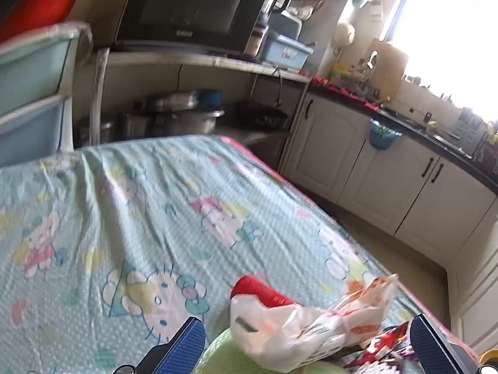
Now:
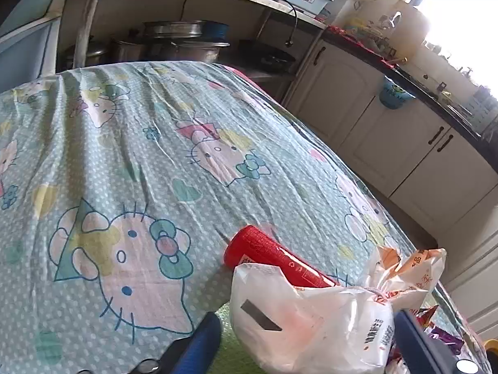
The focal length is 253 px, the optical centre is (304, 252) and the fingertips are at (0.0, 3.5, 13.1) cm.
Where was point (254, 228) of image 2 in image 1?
[249, 276]
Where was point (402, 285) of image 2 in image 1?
[359, 305]
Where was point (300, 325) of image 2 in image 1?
[268, 328]
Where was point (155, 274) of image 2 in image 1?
[182, 311]
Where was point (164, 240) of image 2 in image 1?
[187, 289]
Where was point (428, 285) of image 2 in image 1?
[380, 303]
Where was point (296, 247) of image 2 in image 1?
[284, 288]
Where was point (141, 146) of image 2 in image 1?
[162, 220]
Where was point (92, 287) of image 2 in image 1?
[138, 320]
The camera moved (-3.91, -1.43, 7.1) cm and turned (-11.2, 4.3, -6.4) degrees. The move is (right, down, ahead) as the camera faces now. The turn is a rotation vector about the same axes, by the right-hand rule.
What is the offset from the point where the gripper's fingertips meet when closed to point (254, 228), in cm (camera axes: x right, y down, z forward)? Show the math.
Same point in image 1: (249, 276)
Lens distortion: small
Corrected for the turn = (249, 276) rotated by (11.2, -4.3, 6.4) degrees = (229, 219)
Disparity in x = 229 - 254 = -25 px
Pixels from centre = 229 - 304 = -75 px
Depth = (focal length * move right - pixels from centre * move ahead) / disparity = (253 * (-3.91) - (-75) * 7.1) / (-25) = (-989.23 - (-532.5)) / (-25) = -456.73 / (-25) = 18.3 cm
Right of the camera = (x - centre x) * depth / focal length = (254 - 304) * 18.3 / 253 = -3.6 cm
Down from the camera = (y - centre y) * depth / focal length = (228 - 252) * 18.3 / 253 = -1.7 cm
From the fingertips = (right, down, depth) - fingertips = (-3.6, -1.7, 18.3) - (0.0, 3.5, 13.1) = (-3.6, -5.2, 5.2) cm
If I closed now, would that point be between the fingertips? no
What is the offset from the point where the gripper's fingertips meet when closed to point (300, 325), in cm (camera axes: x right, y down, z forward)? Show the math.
Same point in image 1: (268, 328)
Lens distortion: small
Corrected for the turn = (268, 328) rotated by (11.2, -4.3, 6.4) degrees = (245, 272)
Disparity in x = 245 - 300 = -55 px
Pixels from centre = 245 - 304 = -59 px
Depth = (focal length * move right - pixels from centre * move ahead) / disparity = (253 * (-3.91) - (-59) * 7.1) / (-55) = (-989.23 - (-418.9)) / (-55) = -570.33 / (-55) = 10.4 cm
Right of the camera = (x - centre x) * depth / focal length = (300 - 304) * 10.4 / 253 = -0.2 cm
Down from the camera = (y - centre y) * depth / focal length = (325 - 252) * 10.4 / 253 = 3.0 cm
From the fingertips = (right, down, depth) - fingertips = (-0.2, 3.0, 10.4) - (0.0, 3.5, 13.1) = (-0.2, -0.5, -2.7) cm
If I closed now, would that point be between the fingertips? maybe
